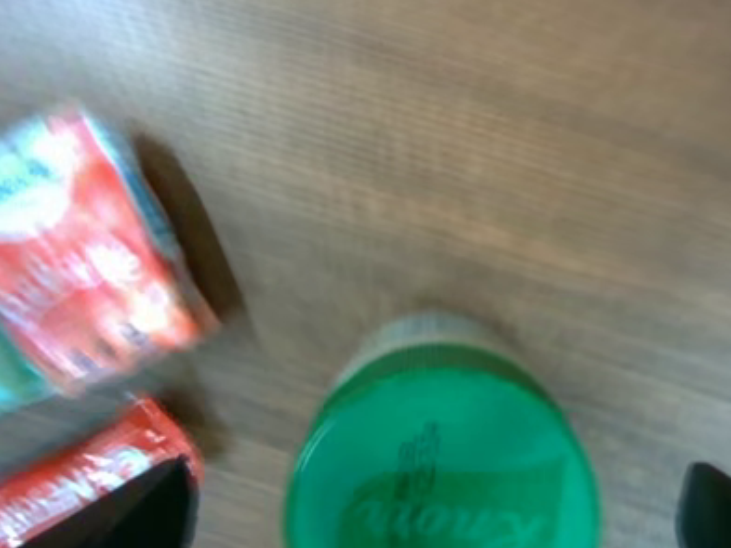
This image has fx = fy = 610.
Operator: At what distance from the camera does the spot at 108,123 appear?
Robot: 20.9 cm
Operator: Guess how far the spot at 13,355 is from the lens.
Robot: 19.2 cm
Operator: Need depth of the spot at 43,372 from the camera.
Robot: 18.8 cm
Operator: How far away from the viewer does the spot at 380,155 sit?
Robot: 20.0 cm
